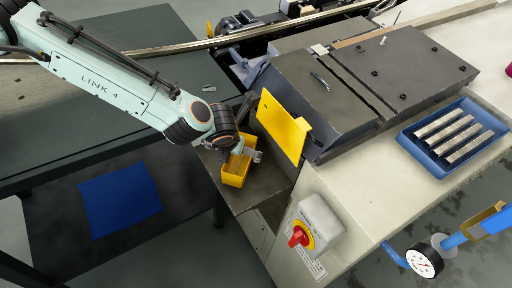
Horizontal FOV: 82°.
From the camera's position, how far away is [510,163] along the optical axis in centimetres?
183.1

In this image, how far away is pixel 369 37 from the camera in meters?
0.83

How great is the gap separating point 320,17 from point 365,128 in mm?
484

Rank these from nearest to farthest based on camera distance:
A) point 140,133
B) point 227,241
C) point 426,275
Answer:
point 426,275
point 140,133
point 227,241

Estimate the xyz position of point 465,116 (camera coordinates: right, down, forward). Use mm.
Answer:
(520, -68, 727)

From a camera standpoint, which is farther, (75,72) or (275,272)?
(275,272)

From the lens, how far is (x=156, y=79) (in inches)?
13.32

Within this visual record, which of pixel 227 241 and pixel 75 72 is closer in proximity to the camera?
pixel 75 72

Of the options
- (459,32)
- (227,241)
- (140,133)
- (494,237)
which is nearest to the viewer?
(140,133)

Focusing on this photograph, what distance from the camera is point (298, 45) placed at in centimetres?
80.5

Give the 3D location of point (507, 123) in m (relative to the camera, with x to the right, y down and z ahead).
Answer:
(0.628, -0.051, 0.731)

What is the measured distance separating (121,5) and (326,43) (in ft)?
7.61

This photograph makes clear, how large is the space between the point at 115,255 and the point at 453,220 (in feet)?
5.32

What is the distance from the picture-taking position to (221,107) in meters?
0.40

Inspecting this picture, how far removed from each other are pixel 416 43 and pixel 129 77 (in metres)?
0.80

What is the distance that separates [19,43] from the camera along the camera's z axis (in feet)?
0.95

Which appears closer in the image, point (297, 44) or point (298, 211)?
point (298, 211)

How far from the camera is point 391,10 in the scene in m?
1.00

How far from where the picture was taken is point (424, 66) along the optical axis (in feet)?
2.50

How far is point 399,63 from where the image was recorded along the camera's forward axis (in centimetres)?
75.8

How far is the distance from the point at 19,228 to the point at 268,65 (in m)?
1.37

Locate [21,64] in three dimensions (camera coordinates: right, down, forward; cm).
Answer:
(-55.7, -18.9, 69.6)

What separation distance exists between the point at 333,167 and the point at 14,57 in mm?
775
